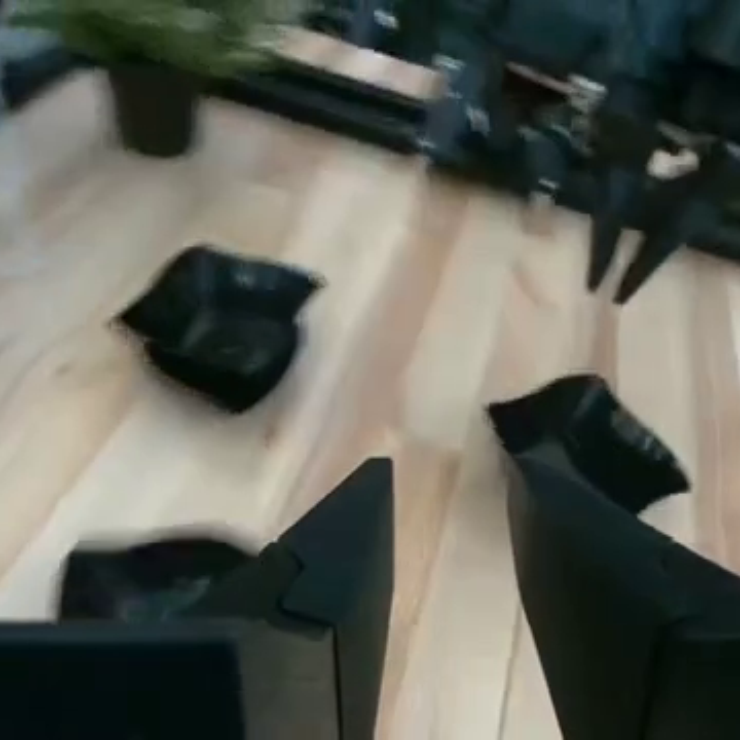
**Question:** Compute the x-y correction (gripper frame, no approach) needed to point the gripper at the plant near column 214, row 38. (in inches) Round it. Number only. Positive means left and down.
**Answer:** (+5, -4)

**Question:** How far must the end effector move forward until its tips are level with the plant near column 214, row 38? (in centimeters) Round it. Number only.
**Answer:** 36

